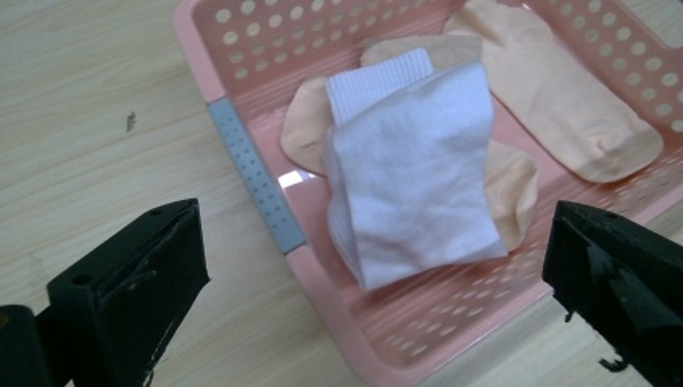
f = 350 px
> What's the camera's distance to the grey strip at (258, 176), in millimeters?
Approximately 151 millimeters.
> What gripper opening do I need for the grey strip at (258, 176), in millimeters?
Maybe 11 millimeters.
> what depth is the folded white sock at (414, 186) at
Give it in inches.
It's about 7.2 inches away.
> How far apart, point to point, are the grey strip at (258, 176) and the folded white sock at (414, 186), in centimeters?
About 8.1 centimeters.
